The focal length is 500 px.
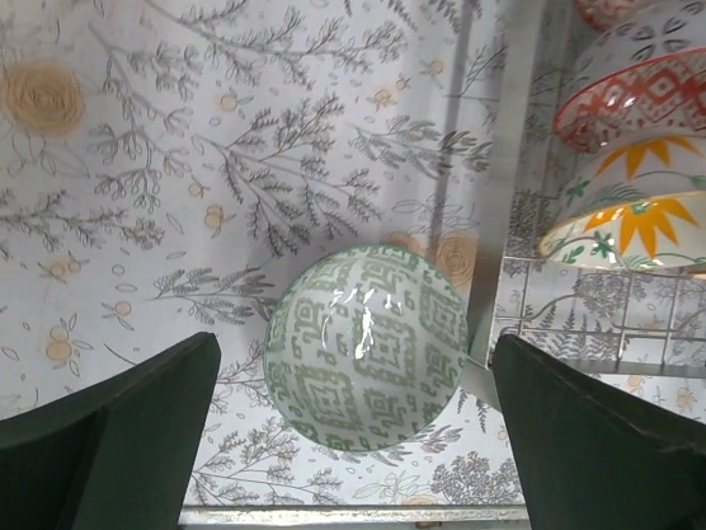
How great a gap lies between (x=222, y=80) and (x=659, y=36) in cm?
22.9

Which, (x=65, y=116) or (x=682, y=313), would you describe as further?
(x=682, y=313)

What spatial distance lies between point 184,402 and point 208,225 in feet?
0.63

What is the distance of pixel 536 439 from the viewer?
11.4 cm

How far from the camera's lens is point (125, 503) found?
0.09 metres

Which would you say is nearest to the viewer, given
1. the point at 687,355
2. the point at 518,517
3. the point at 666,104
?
the point at 666,104

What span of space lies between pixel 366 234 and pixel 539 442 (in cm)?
22.5

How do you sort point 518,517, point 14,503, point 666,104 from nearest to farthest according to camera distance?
point 14,503
point 666,104
point 518,517

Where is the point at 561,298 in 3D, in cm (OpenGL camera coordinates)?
(15.9, -2.5, -36.8)

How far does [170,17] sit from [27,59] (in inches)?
3.09

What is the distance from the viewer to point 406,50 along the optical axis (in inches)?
12.61

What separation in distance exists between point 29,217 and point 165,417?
0.731 feet

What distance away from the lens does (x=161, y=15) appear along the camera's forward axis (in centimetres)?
28.4

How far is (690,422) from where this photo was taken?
8.2 cm

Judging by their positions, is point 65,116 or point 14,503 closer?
point 14,503

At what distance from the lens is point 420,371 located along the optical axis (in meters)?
0.31

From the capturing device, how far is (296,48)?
0.995 feet

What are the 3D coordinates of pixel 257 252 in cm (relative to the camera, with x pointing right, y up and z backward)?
(-5.9, 0.8, -30.9)

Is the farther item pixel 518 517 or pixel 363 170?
pixel 518 517

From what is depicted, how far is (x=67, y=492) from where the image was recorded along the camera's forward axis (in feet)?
0.25

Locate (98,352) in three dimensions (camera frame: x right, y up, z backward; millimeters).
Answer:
(-150, -52, -292)

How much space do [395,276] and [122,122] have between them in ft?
0.59

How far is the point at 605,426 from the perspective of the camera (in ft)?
0.27
